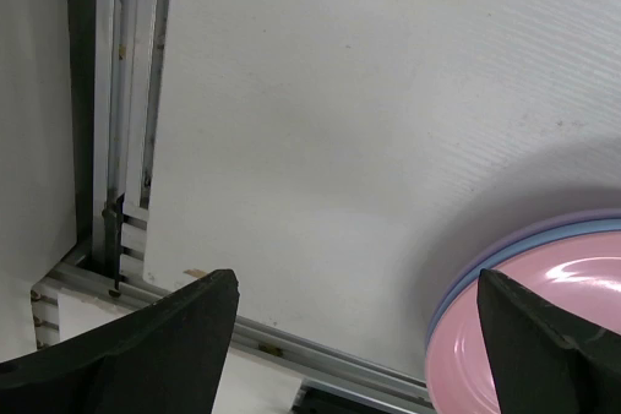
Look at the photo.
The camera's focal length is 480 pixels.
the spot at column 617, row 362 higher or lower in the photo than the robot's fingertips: lower
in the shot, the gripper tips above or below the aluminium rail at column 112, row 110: below
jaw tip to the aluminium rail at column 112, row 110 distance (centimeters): 24.7
